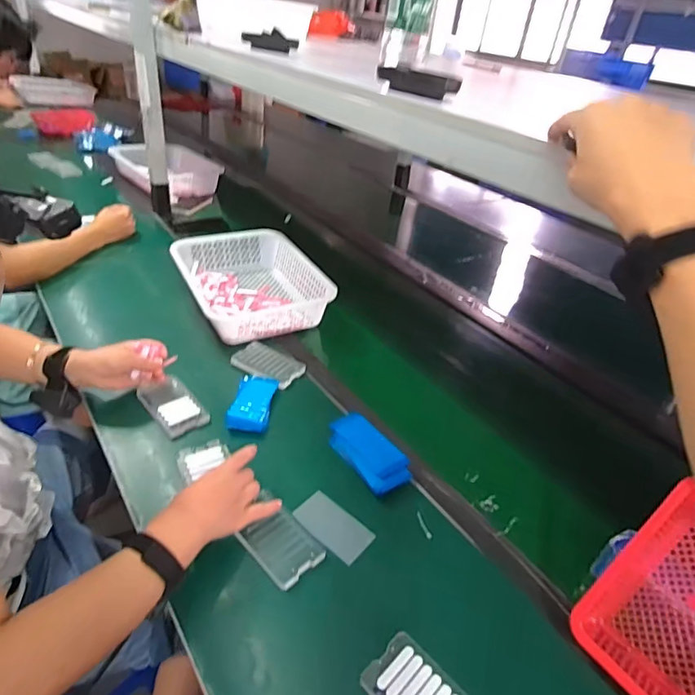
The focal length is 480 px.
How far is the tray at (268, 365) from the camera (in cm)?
87.8
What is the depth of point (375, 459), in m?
0.707
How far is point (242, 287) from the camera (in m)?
0.996
